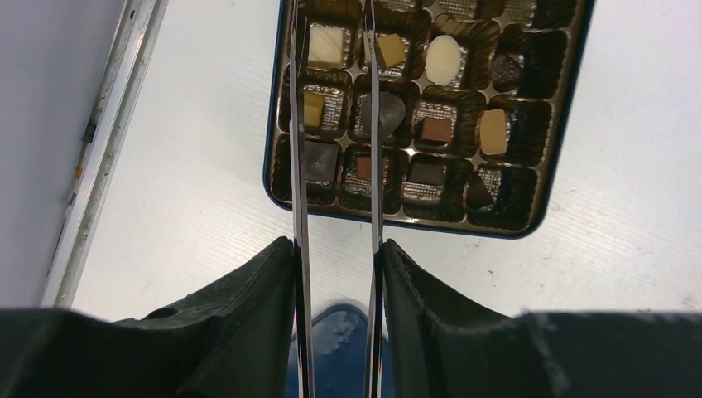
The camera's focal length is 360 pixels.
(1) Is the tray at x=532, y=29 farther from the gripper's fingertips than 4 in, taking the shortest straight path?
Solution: yes
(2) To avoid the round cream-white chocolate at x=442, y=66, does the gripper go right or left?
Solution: left
